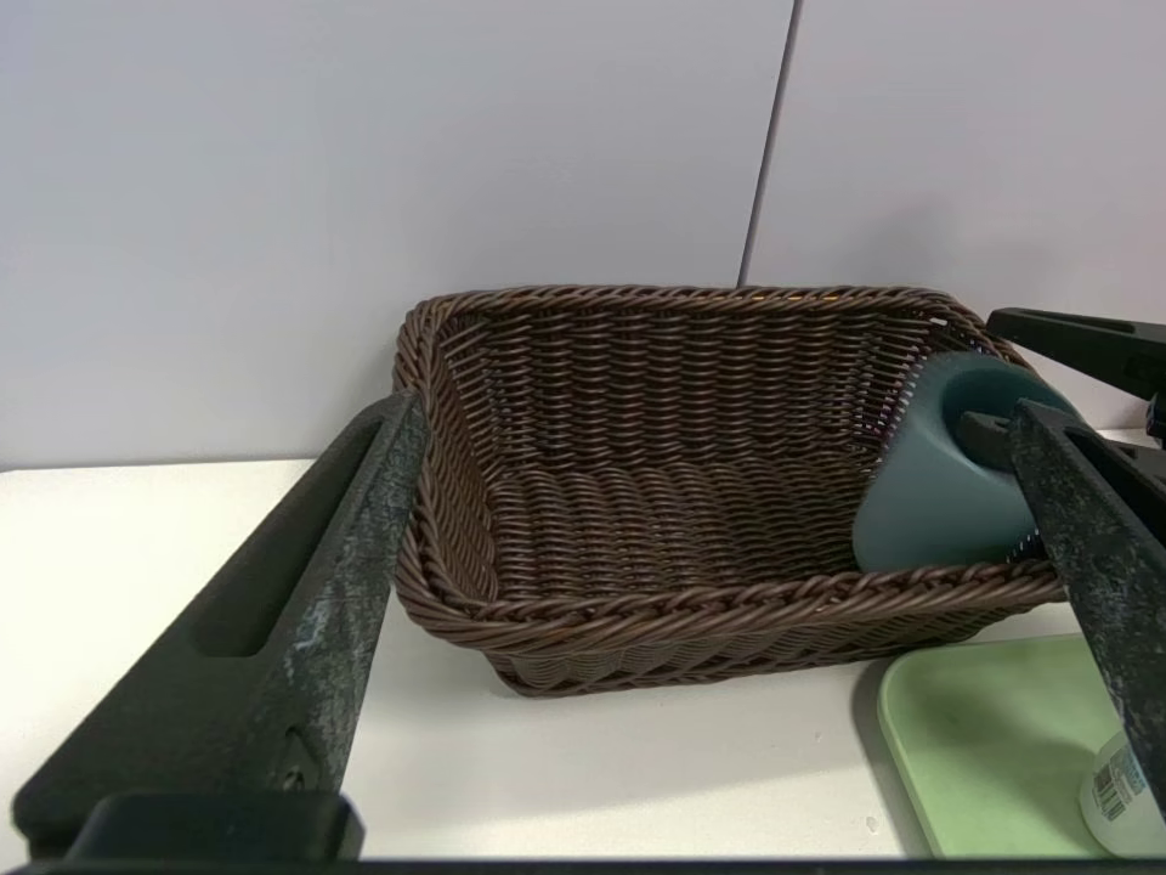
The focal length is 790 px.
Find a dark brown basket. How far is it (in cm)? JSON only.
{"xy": [662, 421], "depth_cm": 43.1}
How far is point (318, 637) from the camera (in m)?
0.079
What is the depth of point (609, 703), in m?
0.337
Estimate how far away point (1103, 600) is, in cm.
9.6
